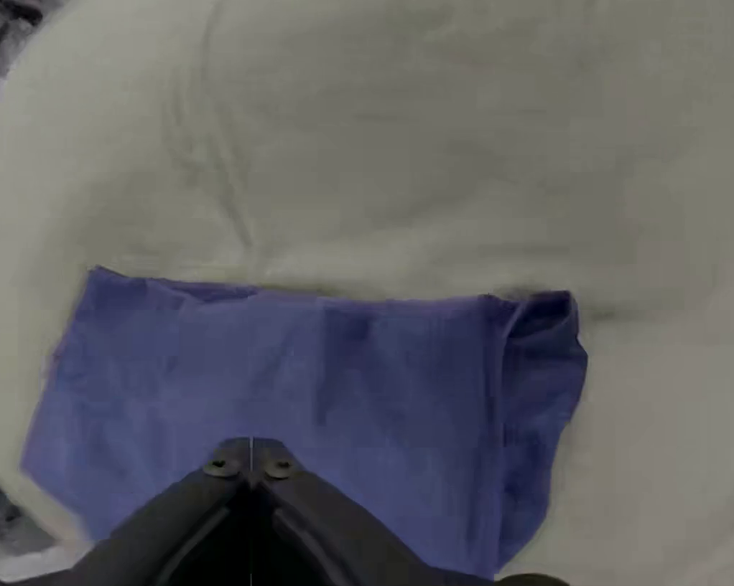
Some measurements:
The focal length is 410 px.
Of the surface at [414, 452] and the surface at [572, 52], the camera is closer to the surface at [414, 452].
Comparing the surface at [174, 100] and the surface at [146, 18], the smaller distance from the camera belongs to the surface at [174, 100].
A straight line from the surface at [514, 367] to the surface at [146, 18] would be 24.8 in long.
The estimated depth of the surface at [235, 423] from the camera is 8.0 in.
In this image, the depth of the surface at [243, 182] is roughly 10.8 in.
Seen from the camera, the surface at [514, 367] lies at a depth of 7.5 in.
